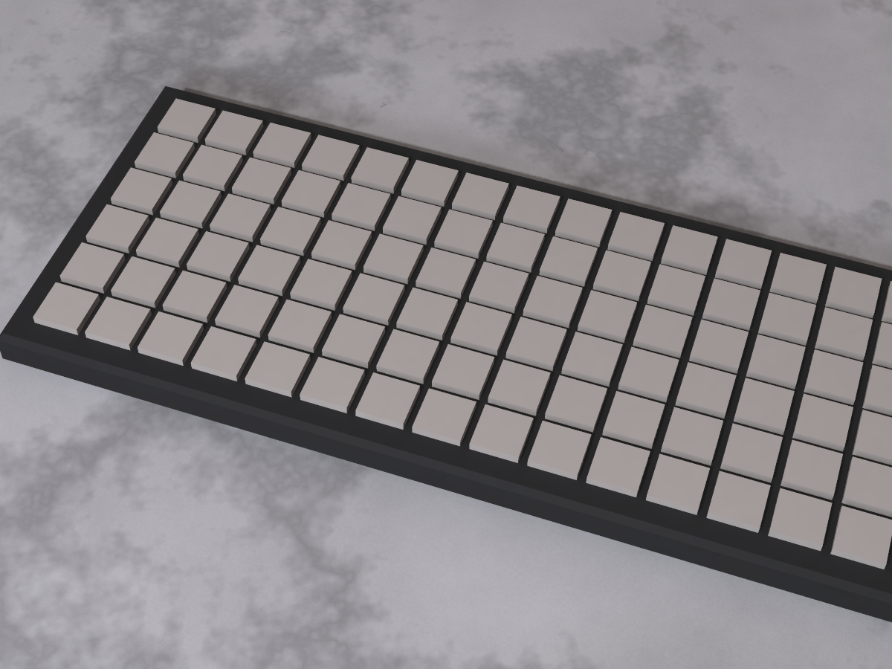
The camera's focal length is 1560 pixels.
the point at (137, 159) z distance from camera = 0.563 m.
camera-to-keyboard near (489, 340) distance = 0.513 m.
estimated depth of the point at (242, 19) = 0.636 m.
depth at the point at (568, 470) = 0.482 m.
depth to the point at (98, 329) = 0.514 m.
